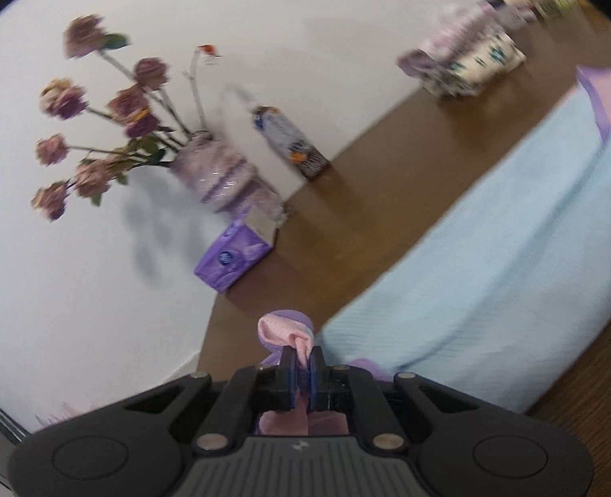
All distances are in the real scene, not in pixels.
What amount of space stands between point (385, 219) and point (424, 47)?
271 mm

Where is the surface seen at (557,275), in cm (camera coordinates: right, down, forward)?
(12.5, 0.9, 10.9)

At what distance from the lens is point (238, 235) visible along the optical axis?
463mm

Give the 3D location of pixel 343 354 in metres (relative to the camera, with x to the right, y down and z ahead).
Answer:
(0.024, 0.067, 0.180)

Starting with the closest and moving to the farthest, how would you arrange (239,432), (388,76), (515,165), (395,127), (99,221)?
(239,432)
(515,165)
(395,127)
(388,76)
(99,221)

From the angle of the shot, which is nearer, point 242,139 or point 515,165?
point 515,165

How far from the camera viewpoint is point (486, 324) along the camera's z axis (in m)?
0.126

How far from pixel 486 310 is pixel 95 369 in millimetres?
1292

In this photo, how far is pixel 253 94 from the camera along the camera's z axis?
599 mm

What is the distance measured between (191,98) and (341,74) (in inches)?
13.23

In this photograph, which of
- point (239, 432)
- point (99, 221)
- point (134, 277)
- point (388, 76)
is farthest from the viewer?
point (134, 277)

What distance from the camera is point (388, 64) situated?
0.578 m

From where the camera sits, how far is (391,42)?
55.3 cm

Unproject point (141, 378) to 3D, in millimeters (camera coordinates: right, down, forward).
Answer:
(-625, 473, 931)

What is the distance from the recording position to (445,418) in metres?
0.057

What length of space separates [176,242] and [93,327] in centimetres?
49.6

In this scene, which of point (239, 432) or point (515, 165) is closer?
point (239, 432)

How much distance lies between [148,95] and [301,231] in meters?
0.378

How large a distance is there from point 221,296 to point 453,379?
46.0 centimetres

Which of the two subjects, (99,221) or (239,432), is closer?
(239,432)

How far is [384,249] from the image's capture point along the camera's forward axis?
0.257 m

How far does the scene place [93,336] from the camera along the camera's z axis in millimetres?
842

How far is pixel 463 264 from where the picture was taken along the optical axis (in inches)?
6.26
